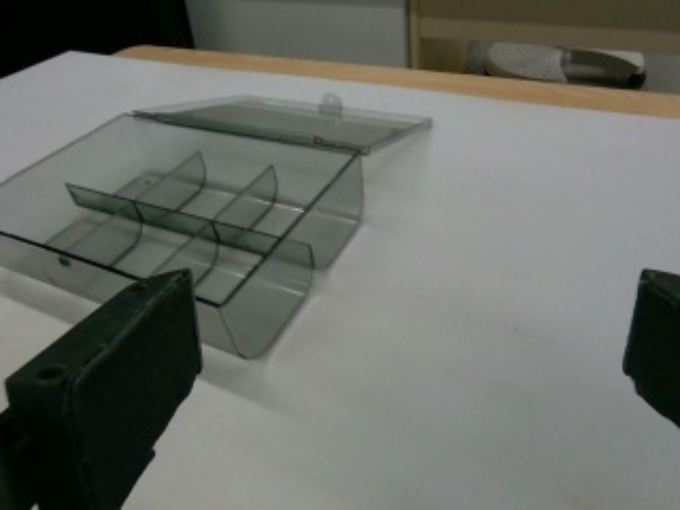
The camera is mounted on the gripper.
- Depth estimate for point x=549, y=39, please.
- approximately 1.232 m
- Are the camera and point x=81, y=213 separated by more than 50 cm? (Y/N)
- N
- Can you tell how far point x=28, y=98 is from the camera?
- approximately 0.499 m
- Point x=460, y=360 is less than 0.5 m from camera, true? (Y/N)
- Y
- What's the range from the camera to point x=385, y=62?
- approximately 1.473 m
